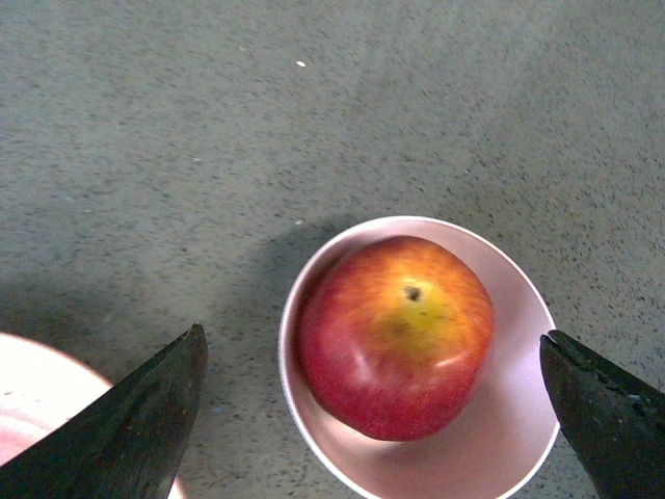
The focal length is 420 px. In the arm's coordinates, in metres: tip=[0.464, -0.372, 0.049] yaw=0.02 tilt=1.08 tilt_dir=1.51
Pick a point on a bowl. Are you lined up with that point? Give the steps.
Bowl: pixel (495, 446)
Going straight down, the gripper lands at: (330, 393)
Error right in the image ≈ 0.068 m
Error up in the image ≈ -0.013 m
Image right, in the arm's axes = (cos(yaw), sin(yaw)) = (cos(0.02), sin(0.02)) = (1.000, 0.020)
Image up, in the arm's axes = (-sin(yaw), cos(yaw)) = (-0.020, 1.000)
Move = error right × image right + error up × image up = 0.068 × (1.000, 0.020) + (-0.013) × (-0.020, 1.000) = (0.068, -0.012) m
Target = tip + move = (0.464, -0.372) + (0.068, -0.012) = (0.532, -0.384) m
Distance to move = √(0.068² + (-0.012)²) = 0.069 m
Lined up (within 0.02 m)? 0.069 ≥ 0.02, so no
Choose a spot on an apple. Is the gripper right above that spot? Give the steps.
Apple: pixel (396, 326)
Going straight down, the gripper lands at: (330, 393)
Error right in the image ≈ 0.018 m
Error up in the image ≈ 0.019 m
Image right, in the arm's axes = (cos(yaw), sin(yaw)) = (cos(0.02), sin(0.02)) = (1.000, 0.020)
Image up, in the arm's axes = (-sin(yaw), cos(yaw)) = (-0.020, 1.000)
Move = error right × image right + error up × image up = 0.018 × (1.000, 0.020) + 0.019 × (-0.020, 1.000) = (0.018, 0.019) m
Target = tip + move = (0.464, -0.372) + (0.018, 0.019) = (0.482, -0.353) m
Distance to move = √(0.018² + 0.019²) = 0.026 m
Lined up (within 0.02 m)? 0.026 ≥ 0.02, so no
